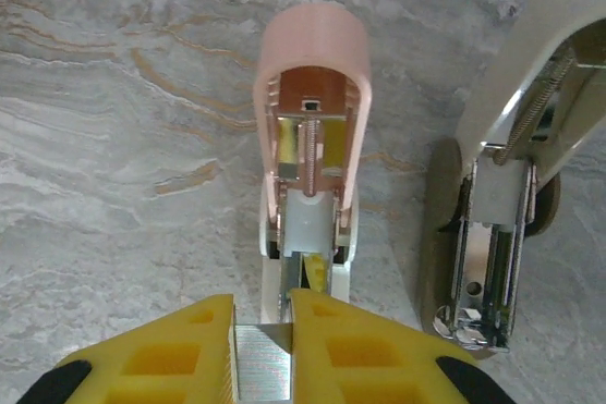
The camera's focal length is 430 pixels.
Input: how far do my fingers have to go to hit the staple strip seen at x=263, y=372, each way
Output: left 0.000 m, down 0.008 m, back 0.008 m
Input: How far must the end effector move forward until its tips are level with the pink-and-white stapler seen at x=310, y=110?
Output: ~0.009 m
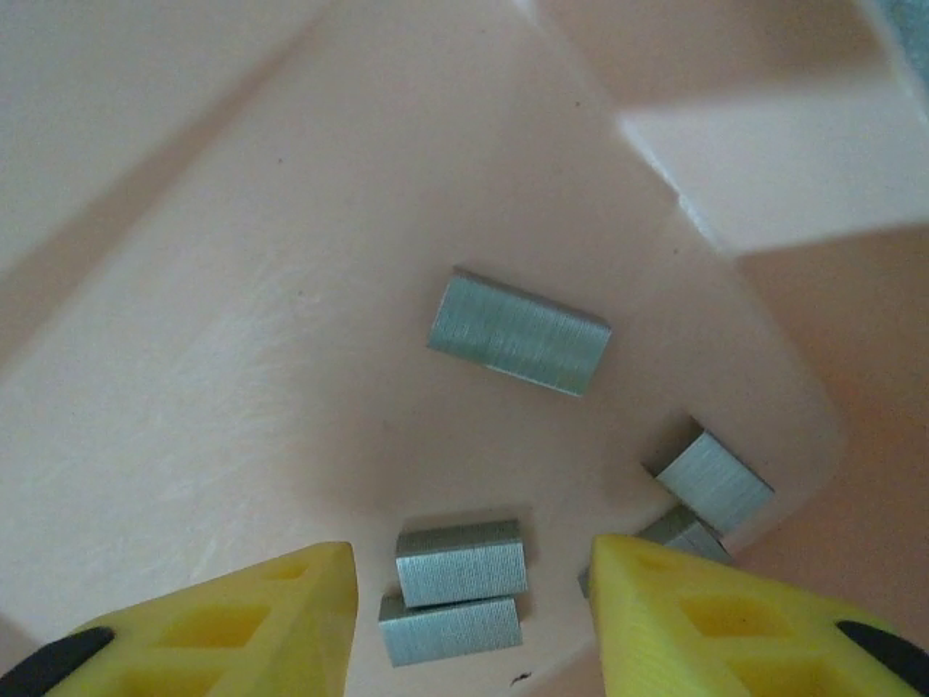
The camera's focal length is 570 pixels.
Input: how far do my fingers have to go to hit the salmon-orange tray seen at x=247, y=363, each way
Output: left 0.038 m, up 0.029 m, forward 0.017 m
